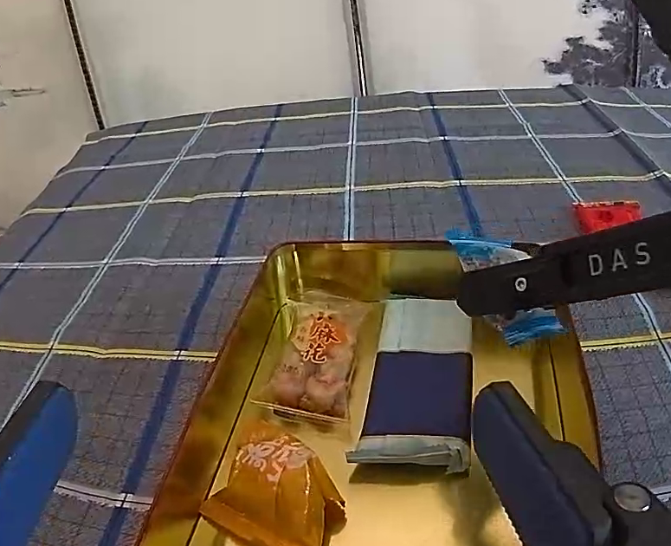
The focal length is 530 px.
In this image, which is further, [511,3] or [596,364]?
[511,3]

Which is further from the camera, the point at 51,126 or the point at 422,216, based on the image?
the point at 51,126

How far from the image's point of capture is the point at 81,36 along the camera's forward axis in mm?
816

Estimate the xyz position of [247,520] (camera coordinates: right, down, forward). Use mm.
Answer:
(-37, 111, 219)

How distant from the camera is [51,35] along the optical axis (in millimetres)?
819

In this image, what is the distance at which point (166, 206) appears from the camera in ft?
1.67

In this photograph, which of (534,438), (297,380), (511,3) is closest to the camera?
(534,438)

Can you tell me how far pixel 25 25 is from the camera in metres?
0.81

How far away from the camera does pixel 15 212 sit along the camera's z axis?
1.11 meters

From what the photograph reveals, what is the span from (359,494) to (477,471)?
0.195 ft

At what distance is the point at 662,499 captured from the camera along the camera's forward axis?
0.693 feet

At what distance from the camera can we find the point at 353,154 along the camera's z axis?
561mm

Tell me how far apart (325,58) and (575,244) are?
785 millimetres

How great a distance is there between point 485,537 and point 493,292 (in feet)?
0.38

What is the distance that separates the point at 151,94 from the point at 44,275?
1.849 feet

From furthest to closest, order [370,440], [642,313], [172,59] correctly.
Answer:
[172,59], [642,313], [370,440]

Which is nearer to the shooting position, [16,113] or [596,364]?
[596,364]

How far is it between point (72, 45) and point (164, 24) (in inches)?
7.63

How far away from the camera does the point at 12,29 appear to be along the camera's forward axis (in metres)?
0.82

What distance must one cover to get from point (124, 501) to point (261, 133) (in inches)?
19.54

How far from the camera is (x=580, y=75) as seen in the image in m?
0.82

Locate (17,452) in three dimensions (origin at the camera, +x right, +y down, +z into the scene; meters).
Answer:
(-0.055, 0.033, 0.079)

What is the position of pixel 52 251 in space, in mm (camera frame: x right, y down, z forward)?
(-269, -18, 458)
